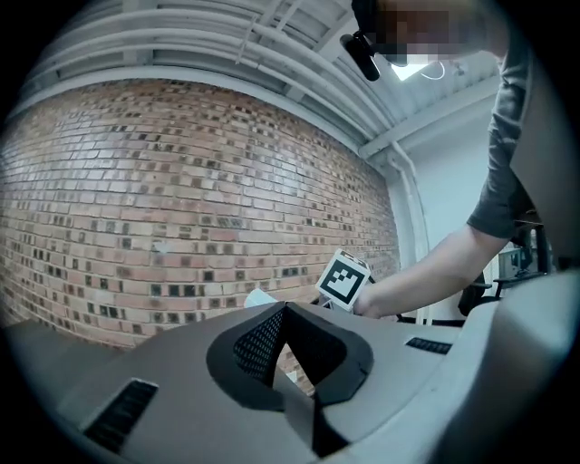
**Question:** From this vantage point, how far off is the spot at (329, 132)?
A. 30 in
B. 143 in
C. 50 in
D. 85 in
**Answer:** C.

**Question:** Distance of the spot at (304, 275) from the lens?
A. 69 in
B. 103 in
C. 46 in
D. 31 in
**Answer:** D.

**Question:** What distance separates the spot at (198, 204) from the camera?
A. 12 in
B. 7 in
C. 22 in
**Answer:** C.

